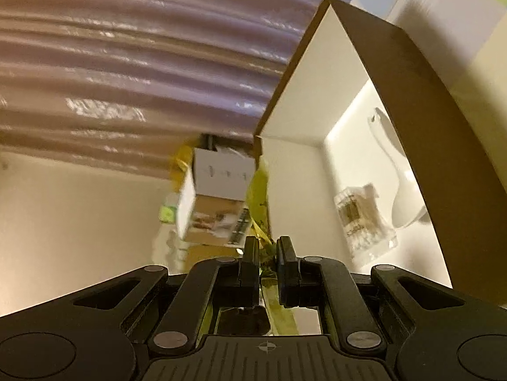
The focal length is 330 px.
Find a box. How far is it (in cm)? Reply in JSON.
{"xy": [212, 215], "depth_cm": 56.5}
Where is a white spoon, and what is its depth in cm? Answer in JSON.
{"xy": [408, 205], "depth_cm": 29.9}
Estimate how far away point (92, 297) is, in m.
0.069
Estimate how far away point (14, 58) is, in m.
1.249
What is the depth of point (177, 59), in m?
1.414
